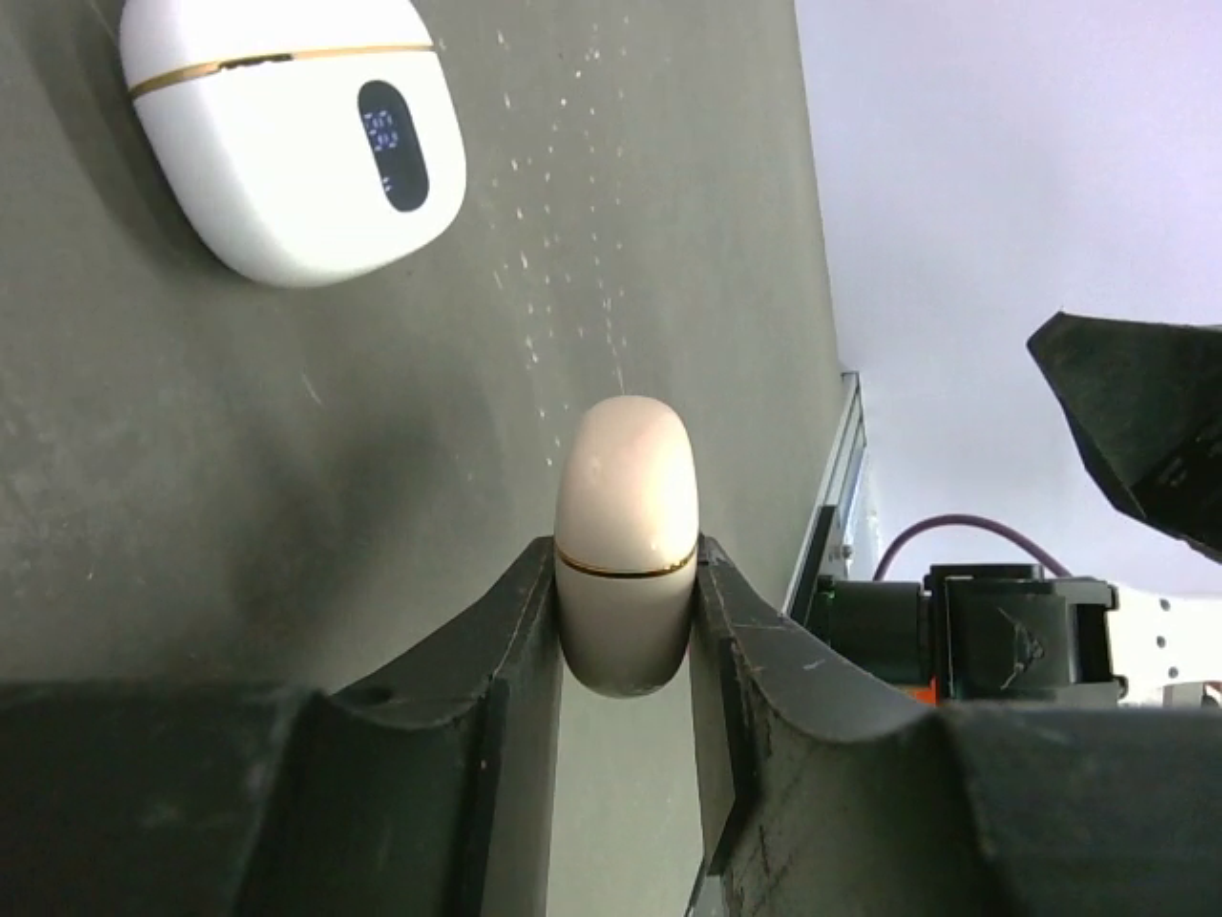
> What does the white earbud seen at <631, 505> measure across? Measure in centimeters. Use a full sentence.
The white earbud seen at <631, 505> has a width of 2.2 cm.
> How much is the distance from the charging case seen at <298, 119> to the white earbud seen at <631, 505>? Measure in centimeters. Use a full sentence.
The distance of the charging case seen at <298, 119> from the white earbud seen at <631, 505> is about 7.0 cm.
> How long is the white earbud seen at <631, 505> please? Measure in centimeters. Use a full sentence.
The true length of the white earbud seen at <631, 505>, not its pixel size, is 5.0 cm.
